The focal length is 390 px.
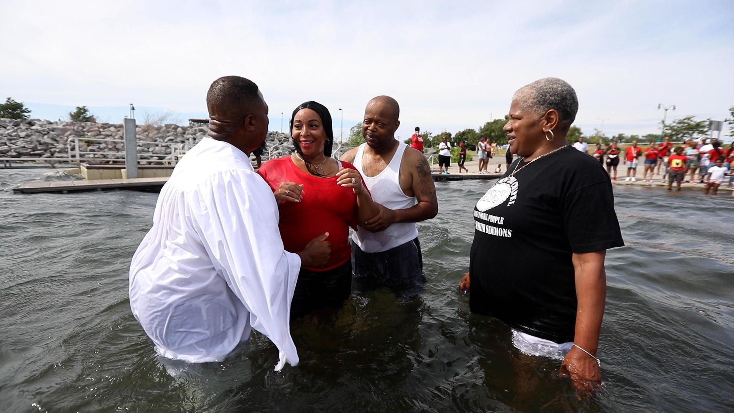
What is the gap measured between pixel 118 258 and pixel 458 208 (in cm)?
829

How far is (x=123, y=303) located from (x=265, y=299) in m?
3.09

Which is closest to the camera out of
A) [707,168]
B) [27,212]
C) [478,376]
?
[478,376]

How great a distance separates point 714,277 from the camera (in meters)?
5.09

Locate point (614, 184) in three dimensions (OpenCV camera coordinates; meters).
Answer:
(10.77, -0.96, 16.83)

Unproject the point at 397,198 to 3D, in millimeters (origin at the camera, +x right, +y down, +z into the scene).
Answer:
(251, -69, 3232)

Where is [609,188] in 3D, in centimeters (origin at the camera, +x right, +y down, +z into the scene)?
(118, -9, 189)

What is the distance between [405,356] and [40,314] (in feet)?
11.4

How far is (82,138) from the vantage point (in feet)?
55.9

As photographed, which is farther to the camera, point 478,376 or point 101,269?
point 101,269

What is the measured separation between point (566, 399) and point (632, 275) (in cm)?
385

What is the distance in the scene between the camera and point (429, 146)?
149ft

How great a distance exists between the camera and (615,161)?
17.5 meters

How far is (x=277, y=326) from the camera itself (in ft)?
5.87

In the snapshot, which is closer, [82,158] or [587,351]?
[587,351]

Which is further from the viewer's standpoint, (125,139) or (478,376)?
(125,139)

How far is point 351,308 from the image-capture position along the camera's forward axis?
3396mm

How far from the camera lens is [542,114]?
210cm

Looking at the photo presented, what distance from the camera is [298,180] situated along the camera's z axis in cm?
254

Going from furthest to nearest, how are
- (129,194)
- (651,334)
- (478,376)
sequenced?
(129,194) > (651,334) > (478,376)

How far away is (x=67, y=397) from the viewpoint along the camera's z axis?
2.39 m

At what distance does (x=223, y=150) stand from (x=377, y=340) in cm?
198

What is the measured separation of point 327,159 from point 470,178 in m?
17.1
